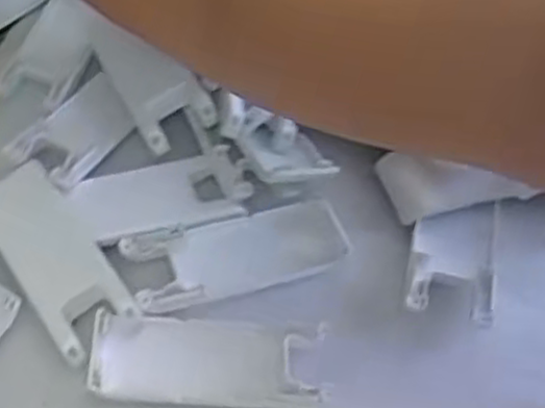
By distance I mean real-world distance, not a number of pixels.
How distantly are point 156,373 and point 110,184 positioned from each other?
99 mm

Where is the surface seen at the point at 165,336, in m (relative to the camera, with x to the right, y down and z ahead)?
(-0.047, 0.059, 0.352)

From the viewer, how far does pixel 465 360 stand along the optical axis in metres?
0.370

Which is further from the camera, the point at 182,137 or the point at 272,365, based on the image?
the point at 182,137

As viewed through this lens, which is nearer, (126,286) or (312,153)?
(126,286)

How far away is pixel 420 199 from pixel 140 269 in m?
0.142

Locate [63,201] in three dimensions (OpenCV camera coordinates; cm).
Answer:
(-9.9, -0.1, 37.1)

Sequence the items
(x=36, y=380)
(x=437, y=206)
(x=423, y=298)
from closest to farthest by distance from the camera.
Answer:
(x=36, y=380) < (x=423, y=298) < (x=437, y=206)

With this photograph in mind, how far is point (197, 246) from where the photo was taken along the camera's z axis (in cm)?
38.2

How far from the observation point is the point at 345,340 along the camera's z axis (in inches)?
14.23

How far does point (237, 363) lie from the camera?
1.156 ft

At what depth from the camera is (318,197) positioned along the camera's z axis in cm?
39.9

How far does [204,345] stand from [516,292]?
150mm

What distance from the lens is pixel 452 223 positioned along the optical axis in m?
0.408

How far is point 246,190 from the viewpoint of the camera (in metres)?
0.385

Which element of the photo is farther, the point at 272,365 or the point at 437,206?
the point at 437,206

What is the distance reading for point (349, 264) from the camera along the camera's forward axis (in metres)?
0.383

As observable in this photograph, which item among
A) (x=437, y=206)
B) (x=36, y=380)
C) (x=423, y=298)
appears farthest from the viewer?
(x=437, y=206)

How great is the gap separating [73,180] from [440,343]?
7.27 inches

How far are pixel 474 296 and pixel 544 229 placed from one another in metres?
0.056

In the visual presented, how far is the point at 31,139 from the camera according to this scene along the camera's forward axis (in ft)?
1.264

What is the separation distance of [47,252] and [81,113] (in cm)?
8.3

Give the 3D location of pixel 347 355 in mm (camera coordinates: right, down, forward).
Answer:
(32, 67, 359)
